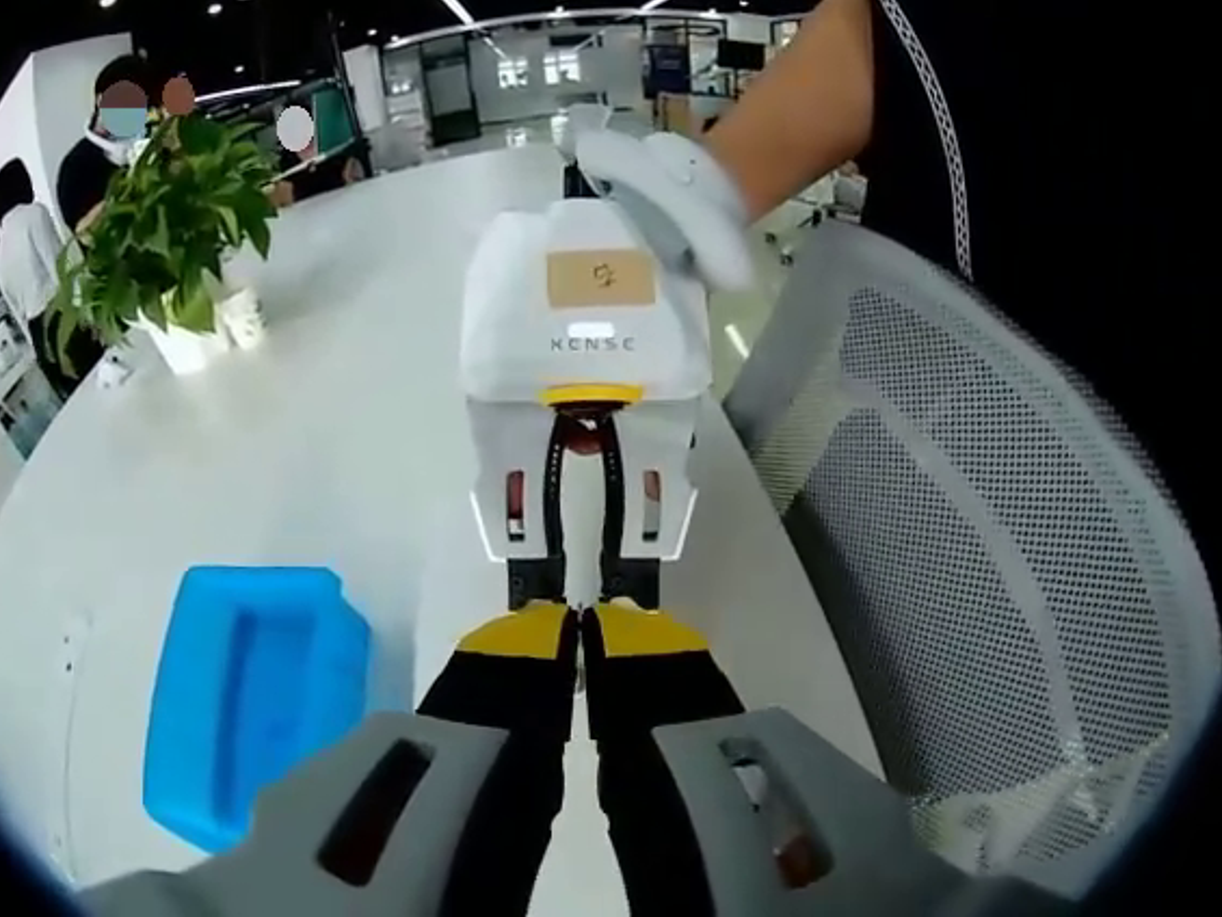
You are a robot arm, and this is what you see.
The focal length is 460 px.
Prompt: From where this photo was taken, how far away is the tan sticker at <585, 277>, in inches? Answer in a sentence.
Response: Looking through the camera, the tan sticker at <585, 277> is about 5.5 inches away.

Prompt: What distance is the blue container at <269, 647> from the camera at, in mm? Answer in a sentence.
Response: Relative to the camera, the blue container at <269, 647> sits at a depth of 199 millimeters.

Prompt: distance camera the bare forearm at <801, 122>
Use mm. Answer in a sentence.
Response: The camera is separated from the bare forearm at <801, 122> by 203 millimeters.

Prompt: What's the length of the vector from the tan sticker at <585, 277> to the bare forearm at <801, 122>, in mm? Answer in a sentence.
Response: The distance separating the tan sticker at <585, 277> and the bare forearm at <801, 122> is roughly 185 millimeters.

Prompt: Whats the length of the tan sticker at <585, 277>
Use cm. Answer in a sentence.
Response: The estimate for the length of the tan sticker at <585, 277> is 3.4 centimeters.

